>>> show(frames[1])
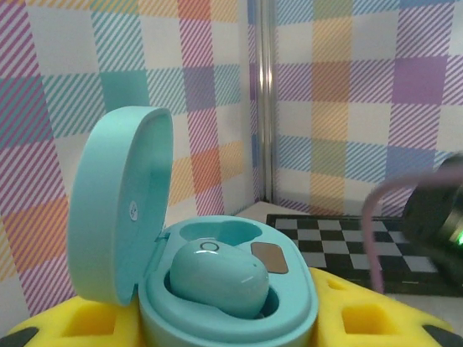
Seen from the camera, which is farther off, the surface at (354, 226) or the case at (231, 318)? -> the surface at (354, 226)
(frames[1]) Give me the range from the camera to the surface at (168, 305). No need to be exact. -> ~61 millimetres
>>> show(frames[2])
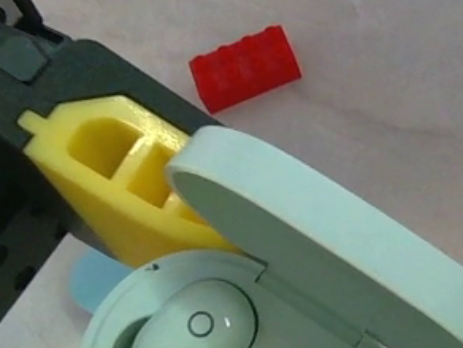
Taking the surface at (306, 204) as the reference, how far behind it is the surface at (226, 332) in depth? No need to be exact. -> ~23 millimetres
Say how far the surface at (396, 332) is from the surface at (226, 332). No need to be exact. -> ~27 millimetres
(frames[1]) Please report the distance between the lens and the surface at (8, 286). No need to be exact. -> ~446 millimetres
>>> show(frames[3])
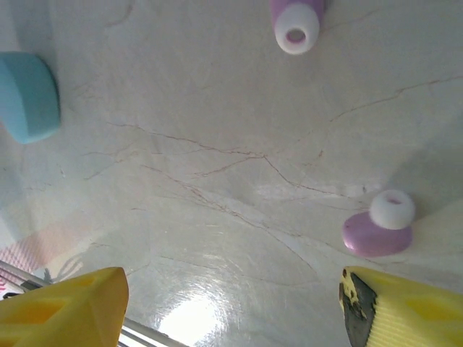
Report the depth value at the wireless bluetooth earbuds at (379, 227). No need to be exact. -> ~101 millimetres
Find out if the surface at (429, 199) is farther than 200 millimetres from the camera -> nope
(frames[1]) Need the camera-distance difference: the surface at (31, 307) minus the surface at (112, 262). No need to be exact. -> ~418 millimetres
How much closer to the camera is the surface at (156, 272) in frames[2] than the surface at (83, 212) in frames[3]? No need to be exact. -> 134 millimetres
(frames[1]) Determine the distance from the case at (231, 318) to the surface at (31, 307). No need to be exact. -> ~535 millimetres
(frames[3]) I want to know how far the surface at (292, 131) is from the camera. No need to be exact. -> ~107 millimetres
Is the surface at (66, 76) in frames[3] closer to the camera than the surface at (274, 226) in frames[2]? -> nope
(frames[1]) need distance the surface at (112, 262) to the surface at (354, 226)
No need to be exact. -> ~620 millimetres
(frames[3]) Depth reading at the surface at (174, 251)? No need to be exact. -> ~188 millimetres
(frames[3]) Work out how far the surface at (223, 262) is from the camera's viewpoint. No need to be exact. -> ~163 millimetres
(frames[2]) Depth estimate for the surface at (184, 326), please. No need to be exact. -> ~100 millimetres
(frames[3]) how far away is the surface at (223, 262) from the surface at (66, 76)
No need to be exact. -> ~148 millimetres
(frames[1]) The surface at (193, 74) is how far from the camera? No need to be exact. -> ~656 millimetres
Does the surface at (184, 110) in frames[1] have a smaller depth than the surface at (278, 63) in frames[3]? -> nope
